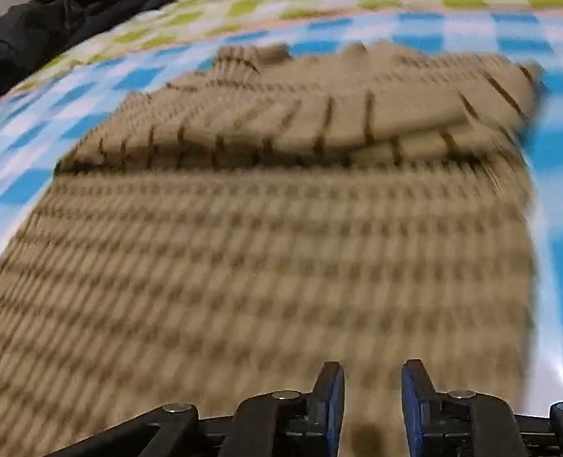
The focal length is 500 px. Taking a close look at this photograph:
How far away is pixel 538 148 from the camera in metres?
0.269

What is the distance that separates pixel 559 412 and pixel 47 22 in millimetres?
1075

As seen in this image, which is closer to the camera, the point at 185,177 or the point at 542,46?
the point at 185,177

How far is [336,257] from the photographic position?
0.780 ft

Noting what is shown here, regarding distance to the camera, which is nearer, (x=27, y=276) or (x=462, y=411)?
(x=462, y=411)

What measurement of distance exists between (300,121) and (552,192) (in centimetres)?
16.1

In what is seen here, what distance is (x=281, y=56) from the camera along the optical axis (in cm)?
46.9

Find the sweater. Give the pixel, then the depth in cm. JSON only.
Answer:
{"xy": [266, 246], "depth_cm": 25.7}

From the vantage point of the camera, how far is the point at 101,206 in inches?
13.12

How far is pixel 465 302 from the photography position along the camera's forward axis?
0.641 feet

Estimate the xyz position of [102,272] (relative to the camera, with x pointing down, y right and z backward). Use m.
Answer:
(0.024, -0.106, -0.280)

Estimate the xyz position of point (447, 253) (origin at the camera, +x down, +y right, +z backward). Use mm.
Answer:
(11, 75, -218)

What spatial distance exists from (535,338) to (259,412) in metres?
0.144

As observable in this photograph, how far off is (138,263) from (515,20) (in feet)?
1.559

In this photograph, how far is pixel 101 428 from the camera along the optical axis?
197mm

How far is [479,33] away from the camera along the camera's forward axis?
46.8 centimetres

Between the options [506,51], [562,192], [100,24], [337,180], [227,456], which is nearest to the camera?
[227,456]

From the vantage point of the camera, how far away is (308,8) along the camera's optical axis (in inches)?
25.25
